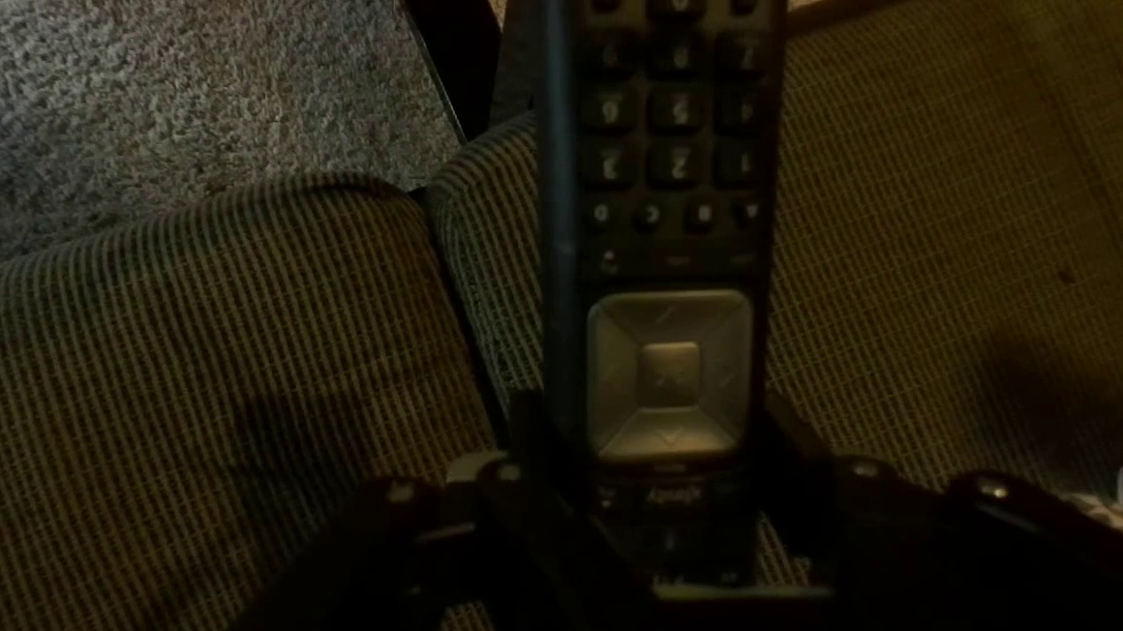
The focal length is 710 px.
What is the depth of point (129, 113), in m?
0.761
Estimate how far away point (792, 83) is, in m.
0.356
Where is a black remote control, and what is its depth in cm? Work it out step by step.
Pixel: (656, 103)
Endpoints: (543, 270), (768, 282)
Apparent size = √((768 − 543)² + (282 − 270)²) = 225 px
Physical size ≈ 4.4 cm
Depth = focal length × physical size ÷ apparent size = 710 × 4.4 ÷ 225 = 13.9 cm
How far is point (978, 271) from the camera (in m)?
0.359
